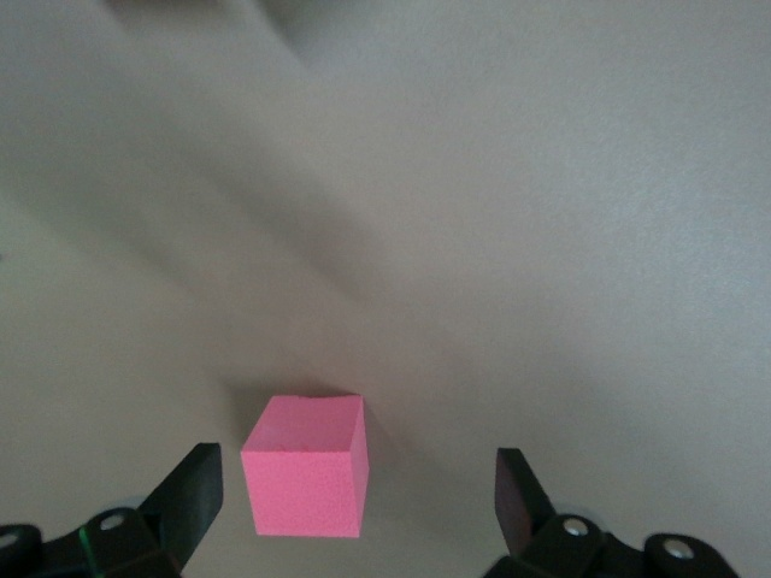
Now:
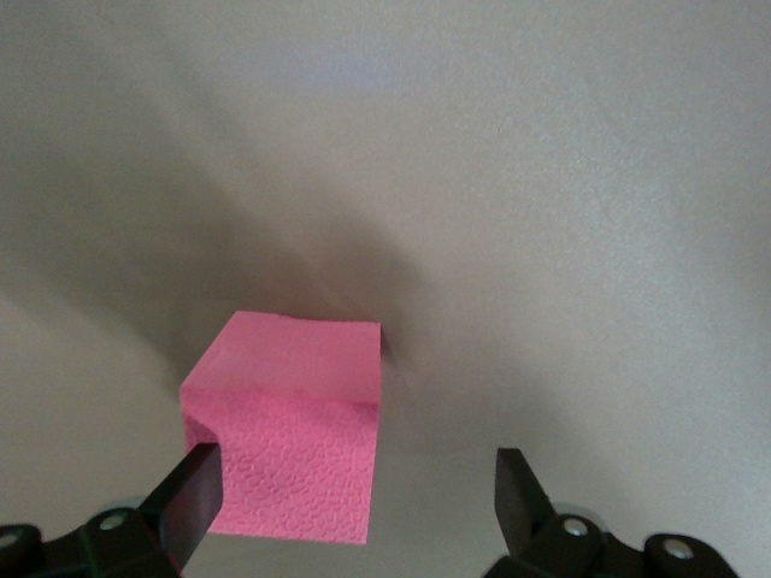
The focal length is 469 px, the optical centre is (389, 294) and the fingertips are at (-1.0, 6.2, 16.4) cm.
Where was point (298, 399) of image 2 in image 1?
[305, 452]
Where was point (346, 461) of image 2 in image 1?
[337, 486]
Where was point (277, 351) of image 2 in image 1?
[295, 422]
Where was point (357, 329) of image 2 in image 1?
[345, 401]
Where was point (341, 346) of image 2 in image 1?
[336, 415]
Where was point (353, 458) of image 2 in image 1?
[341, 484]
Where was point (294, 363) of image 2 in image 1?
[304, 429]
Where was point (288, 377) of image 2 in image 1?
[300, 439]
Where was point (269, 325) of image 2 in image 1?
[291, 405]
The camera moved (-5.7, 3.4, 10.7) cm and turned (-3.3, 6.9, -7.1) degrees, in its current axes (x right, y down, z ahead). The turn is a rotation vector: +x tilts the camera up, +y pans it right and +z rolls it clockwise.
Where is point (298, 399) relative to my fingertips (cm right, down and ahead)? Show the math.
Match in image 1: (305, 452)
Lens distortion: small
Corrected for the turn = (305, 452) rotated by (3.3, -6.9, 7.1) degrees = (229, 412)
Parallax in x = 229 - 298 = -69 px
Pixels from centre = 229 - 389 = -160 px
Depth = (focal length * move right - pixels from centre * move ahead) / parallax = (469 * (-5.7) - (-160) * 10.7) / (-69) = (-2673.3 - (-1712)) / (-69) = -961.3 / (-69) = 13.9 cm
Right of the camera = (x - centre x) * depth / focal length = (298 - 389) * 13.9 / 469 = -2.7 cm
Down from the camera = (y - centre y) * depth / focal length = (399 - 294) * 13.9 / 469 = 3.1 cm
Offset = (right, down, depth) - fingertips = (-2.7, 3.1, 13.9) - (-1.0, 6.2, 16.4) = (-1.7, -3.1, -2.5) cm
If I closed now, would that point be between the fingertips? no
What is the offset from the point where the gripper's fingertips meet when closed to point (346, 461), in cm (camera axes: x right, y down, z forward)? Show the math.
Match in image 1: (337, 486)
Lens distortion: small
Corrected for the turn = (337, 486) rotated by (3.3, -6.9, 7.1) degrees = (259, 448)
Parallax in x = 259 - 346 = -87 px
Pixels from centre = 259 - 389 = -130 px
Depth = (focal length * move right - pixels from centre * move ahead) / parallax = (469 * (-5.7) - (-130) * 10.7) / (-87) = (-2673.3 - (-1391)) / (-87) = -1282.3 / (-87) = 14.7 cm
Right of the camera = (x - centre x) * depth / focal length = (346 - 389) * 14.7 / 469 = -1.3 cm
Down from the camera = (y - centre y) * depth / focal length = (461 - 294) * 14.7 / 469 = 5.2 cm
Offset = (right, down, depth) - fingertips = (-1.3, 5.2, 14.7) - (-1.0, 6.2, 16.4) = (-0.3, -1.0, -1.7) cm
If I closed now, would that point be between the fingertips? maybe
